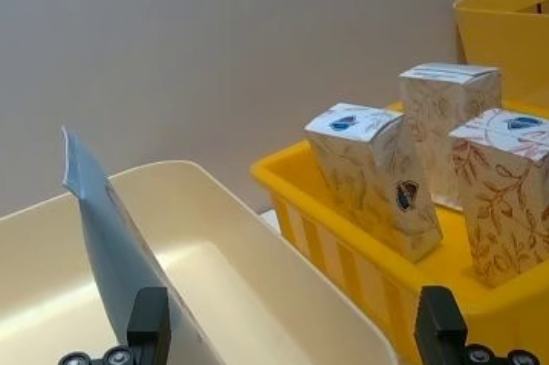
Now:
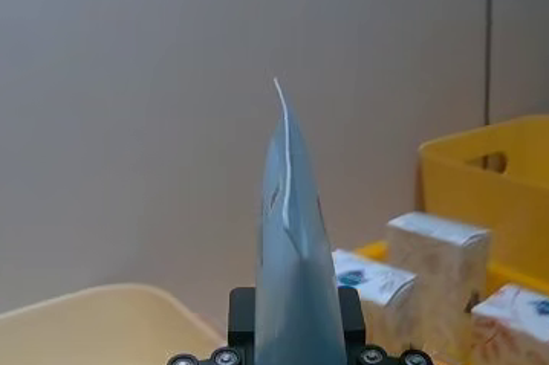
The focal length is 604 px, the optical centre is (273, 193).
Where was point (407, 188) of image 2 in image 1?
[448, 49]
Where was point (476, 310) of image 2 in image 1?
[452, 134]
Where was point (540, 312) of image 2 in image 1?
[513, 127]
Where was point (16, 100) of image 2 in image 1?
[37, 2]
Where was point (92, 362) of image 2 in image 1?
[145, 231]
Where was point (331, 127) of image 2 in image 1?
out of view
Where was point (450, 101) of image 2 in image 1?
out of view
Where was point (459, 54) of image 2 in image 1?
out of view
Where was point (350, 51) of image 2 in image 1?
out of view
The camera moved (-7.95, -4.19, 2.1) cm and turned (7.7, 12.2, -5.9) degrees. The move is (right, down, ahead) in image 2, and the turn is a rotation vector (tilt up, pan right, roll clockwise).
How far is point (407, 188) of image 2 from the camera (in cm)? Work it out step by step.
Same point in image 1: (448, 49)
Lens distortion: small
Corrected for the turn = (448, 49) rotated by (-7.7, -12.2, 5.9) degrees = (322, 148)
Parallax in x = 322 - 407 = -85 px
Pixels from centre = 322 - 273 = 49 px
Depth = (focal length * move right - pixels from centre * move ahead) / parallax = (604 * (-7.95) - 49 * 2.1) / (-85) = (-4801.8 - 102.9) / (-85) = -4904.7 / (-85) = 57.7 cm
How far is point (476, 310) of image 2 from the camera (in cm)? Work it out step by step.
Same point in image 1: (452, 134)
Lens distortion: small
Corrected for the turn = (452, 134) rotated by (-7.7, -12.2, 5.9) degrees = (319, 228)
Parallax in x = 319 - 476 = -157 px
Pixels from centre = 319 - 273 = 46 px
Depth = (focal length * move right - pixels from centre * move ahead) / parallax = (604 * (-7.95) - 46 * 2.1) / (-157) = (-4801.8 - 96.6) / (-157) = -4898.4 / (-157) = 31.2 cm
